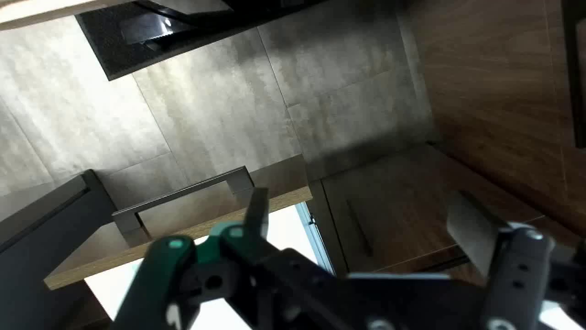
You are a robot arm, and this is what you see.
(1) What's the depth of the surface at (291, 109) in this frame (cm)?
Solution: 120.8cm from the camera.
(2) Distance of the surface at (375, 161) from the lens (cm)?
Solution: Roughly 117.9cm from the viewpoint.
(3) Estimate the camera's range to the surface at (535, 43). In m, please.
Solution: It's roughly 0.563m from the lens.
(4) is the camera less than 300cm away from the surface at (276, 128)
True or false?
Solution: True.
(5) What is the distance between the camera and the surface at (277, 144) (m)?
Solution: Around 1.245m.
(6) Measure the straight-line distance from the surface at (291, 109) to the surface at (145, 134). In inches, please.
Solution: I get 21.1in.
